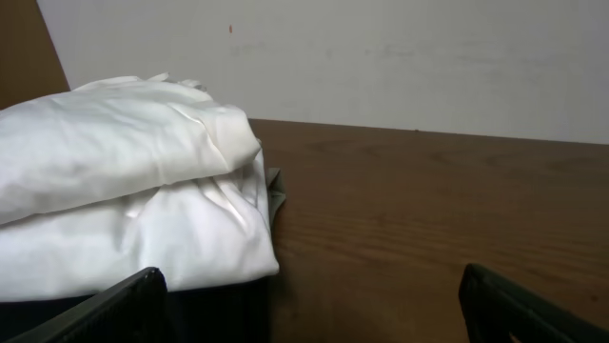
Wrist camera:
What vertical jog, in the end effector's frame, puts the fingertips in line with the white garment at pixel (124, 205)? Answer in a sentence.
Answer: Shift 28 mm down.
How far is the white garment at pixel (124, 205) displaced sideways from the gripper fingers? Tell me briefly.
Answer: Roughly 111 mm left.
